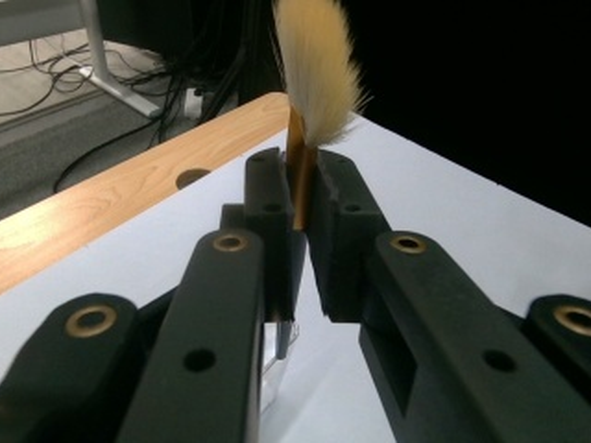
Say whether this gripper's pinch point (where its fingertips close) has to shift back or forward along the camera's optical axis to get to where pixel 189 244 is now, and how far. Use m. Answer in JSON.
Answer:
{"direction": "forward", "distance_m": 0.254}

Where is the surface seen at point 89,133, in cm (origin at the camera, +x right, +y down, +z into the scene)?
(-82.6, -35.2, 155.8)

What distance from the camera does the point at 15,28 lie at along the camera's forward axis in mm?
1414

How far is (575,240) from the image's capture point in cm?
44.7

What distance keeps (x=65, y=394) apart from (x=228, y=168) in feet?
1.347

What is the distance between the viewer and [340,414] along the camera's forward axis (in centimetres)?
27.6

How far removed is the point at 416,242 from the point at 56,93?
2059mm

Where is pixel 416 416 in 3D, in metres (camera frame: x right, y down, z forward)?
(0.019, 0.031, 0.065)

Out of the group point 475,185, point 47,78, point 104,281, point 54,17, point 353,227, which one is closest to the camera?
point 353,227

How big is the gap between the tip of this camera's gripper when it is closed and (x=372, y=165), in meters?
0.401

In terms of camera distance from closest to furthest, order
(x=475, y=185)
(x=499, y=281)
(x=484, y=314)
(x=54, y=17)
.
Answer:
(x=484, y=314), (x=499, y=281), (x=475, y=185), (x=54, y=17)

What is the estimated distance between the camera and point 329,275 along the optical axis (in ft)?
0.301

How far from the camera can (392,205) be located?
444 millimetres

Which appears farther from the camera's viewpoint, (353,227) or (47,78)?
(47,78)

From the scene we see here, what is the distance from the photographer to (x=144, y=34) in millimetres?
1888

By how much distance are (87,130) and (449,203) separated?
5.082ft

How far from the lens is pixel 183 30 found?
1.775 metres

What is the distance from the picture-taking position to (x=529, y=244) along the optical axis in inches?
16.99

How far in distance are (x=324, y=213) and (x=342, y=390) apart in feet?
0.753

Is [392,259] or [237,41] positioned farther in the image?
[237,41]

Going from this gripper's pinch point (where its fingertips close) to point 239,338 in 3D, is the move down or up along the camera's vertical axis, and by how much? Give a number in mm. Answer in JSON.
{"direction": "down", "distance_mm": 21}

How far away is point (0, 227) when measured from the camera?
36.6 centimetres

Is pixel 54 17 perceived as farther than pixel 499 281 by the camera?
Yes

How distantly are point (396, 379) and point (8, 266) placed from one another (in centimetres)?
37.7

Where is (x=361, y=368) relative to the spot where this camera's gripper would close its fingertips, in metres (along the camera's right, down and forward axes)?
(0.050, 0.115, 0.195)

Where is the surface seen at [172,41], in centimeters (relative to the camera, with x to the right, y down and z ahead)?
(-57.4, -84.0, 183.5)

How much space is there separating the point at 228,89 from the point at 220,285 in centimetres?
164.0
